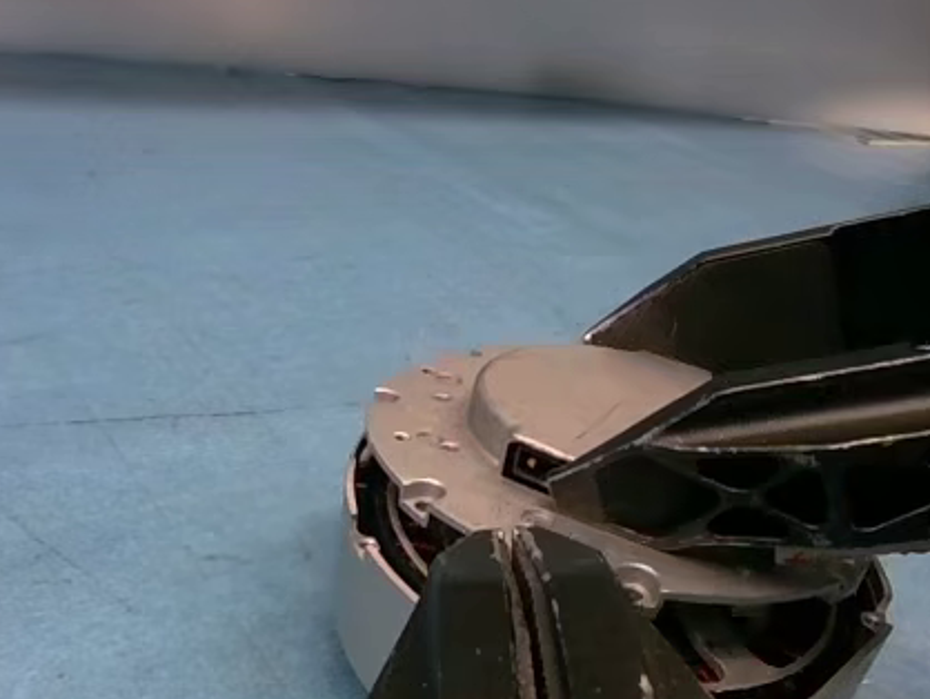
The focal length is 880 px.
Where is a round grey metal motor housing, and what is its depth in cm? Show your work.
Position in the image: (779, 633)
Endpoints: (348, 479), (885, 614)
Span in pixels = √((885 - 348)² + (614 - 479)²) = 554 px
True span ≈ 8.6 cm
Depth = focal length · true span / span in pixels = 880 · 8.6 / 554 = 13.7 cm
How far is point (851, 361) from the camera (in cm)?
10.4
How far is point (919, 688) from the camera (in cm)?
18.0
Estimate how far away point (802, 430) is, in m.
0.103
